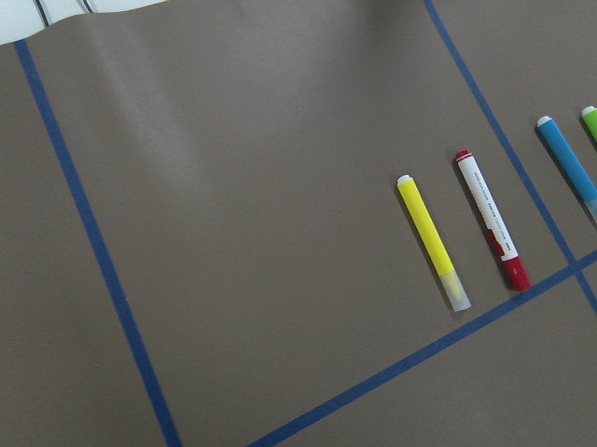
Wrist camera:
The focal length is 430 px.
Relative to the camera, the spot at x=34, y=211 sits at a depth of 35.1cm.
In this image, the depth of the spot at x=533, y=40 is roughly 49.4cm.
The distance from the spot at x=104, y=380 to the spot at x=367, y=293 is 22.5cm.
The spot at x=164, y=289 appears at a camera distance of 35.7cm.
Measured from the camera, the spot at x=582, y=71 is 49.8cm away.
